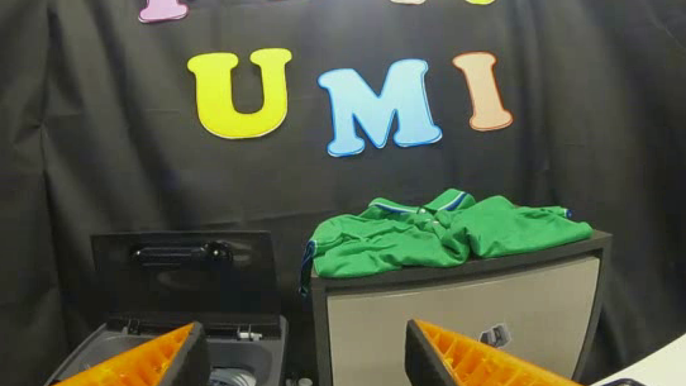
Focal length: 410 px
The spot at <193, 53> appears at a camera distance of 115 centimeters.
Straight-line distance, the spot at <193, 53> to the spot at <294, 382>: 108 centimeters.
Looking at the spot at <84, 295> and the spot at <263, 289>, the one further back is the spot at <84, 295>.
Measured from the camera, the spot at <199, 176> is 116 centimeters away.
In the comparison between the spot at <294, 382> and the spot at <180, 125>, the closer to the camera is the spot at <294, 382>.
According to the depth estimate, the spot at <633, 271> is 101 centimeters from the camera.
